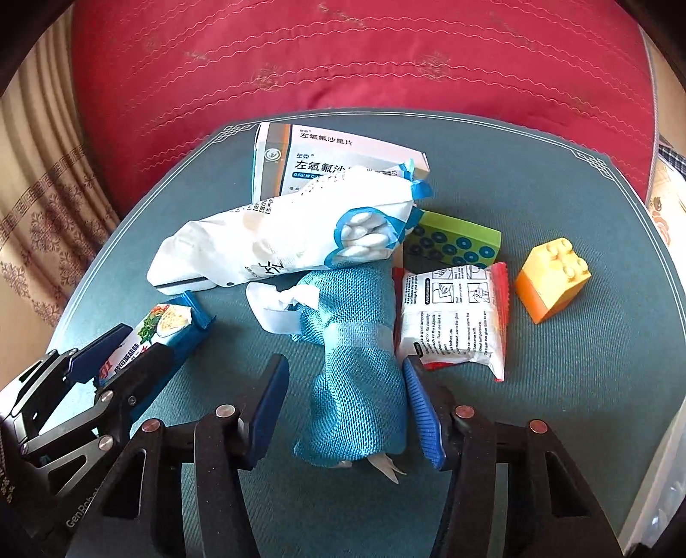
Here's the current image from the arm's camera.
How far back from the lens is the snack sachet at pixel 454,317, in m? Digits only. 0.112
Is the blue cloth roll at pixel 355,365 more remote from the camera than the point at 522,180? nope
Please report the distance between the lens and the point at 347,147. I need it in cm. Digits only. 12.4
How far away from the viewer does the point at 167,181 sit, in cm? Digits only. 32.9
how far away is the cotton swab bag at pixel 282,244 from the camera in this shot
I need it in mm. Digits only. 115
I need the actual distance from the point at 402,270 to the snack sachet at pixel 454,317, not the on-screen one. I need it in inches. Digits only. 1.5
